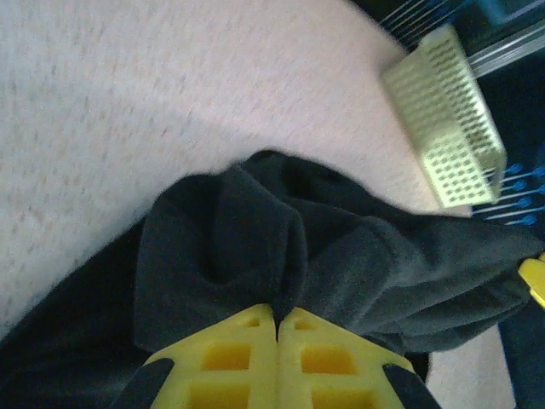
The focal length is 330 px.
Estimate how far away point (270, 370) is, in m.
0.062
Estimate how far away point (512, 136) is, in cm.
69.9
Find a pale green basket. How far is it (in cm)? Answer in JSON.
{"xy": [432, 87], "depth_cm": 50.8}
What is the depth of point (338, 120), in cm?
43.9
